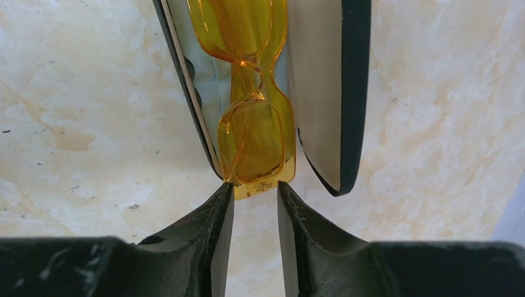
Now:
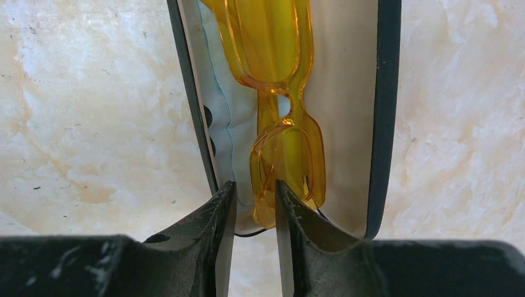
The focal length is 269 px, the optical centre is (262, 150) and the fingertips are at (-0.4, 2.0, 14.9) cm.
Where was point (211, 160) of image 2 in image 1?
[197, 114]
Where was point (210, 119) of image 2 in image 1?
[193, 72]
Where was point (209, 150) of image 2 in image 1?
[194, 104]
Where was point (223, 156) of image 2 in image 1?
[211, 107]
